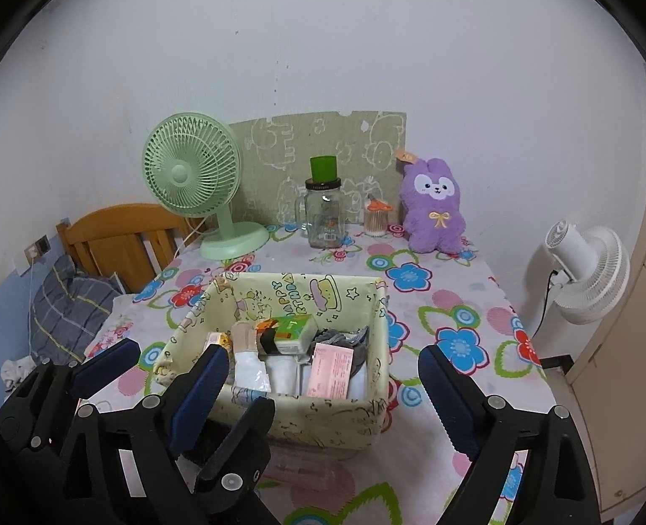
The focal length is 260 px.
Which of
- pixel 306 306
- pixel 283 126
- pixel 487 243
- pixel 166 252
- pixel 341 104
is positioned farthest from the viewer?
pixel 166 252

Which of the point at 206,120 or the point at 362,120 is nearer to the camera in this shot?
the point at 206,120

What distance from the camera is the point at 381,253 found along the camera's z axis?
1.685 feet

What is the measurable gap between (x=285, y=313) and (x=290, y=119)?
46.6 cm

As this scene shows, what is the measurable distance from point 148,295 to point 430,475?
0.549 m

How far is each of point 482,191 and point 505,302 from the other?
13.13 inches

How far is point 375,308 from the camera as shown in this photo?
0.248m

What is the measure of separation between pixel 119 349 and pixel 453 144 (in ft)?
2.213

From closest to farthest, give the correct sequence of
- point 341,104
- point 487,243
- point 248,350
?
point 248,350, point 341,104, point 487,243

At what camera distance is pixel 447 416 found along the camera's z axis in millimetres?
75

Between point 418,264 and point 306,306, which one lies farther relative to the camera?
point 418,264

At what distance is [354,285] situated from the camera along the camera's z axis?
275 mm

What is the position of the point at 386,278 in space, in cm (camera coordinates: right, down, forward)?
(11.0, 2.7, 43.5)

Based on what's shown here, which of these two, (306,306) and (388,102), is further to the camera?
(388,102)

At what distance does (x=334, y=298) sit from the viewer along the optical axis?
28.5cm

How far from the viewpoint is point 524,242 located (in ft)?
1.949

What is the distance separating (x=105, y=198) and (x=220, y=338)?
2.912 feet

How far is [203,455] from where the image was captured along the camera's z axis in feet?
0.571

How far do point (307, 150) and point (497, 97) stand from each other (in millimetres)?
498

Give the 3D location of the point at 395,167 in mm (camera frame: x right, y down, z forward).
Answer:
(170, -226, 569)

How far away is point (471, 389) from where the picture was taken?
72 mm

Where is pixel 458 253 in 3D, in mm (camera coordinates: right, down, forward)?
(286, -22, 494)

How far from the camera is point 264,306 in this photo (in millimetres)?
306
